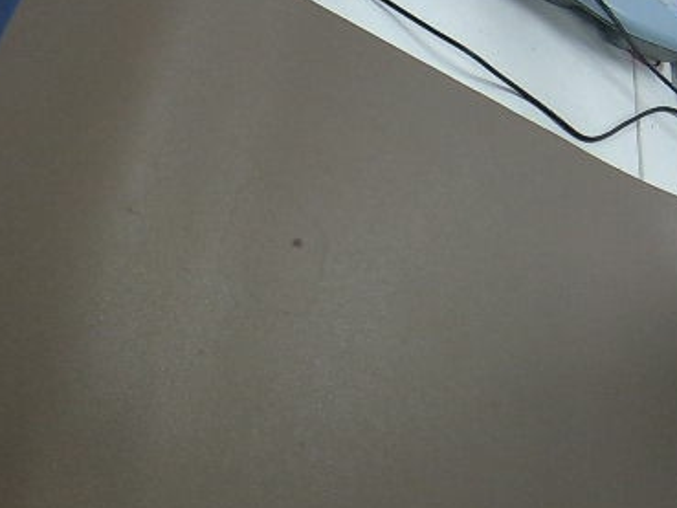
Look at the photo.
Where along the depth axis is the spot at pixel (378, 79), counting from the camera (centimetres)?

~35.8 centimetres.

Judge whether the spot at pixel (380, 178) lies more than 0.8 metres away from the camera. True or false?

False.

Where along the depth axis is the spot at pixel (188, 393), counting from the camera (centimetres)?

~25.2 centimetres.

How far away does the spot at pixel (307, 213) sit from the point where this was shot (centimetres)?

~30.7 centimetres.

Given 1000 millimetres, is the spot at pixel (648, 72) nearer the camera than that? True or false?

True.

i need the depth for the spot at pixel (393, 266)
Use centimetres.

~31.7 centimetres.

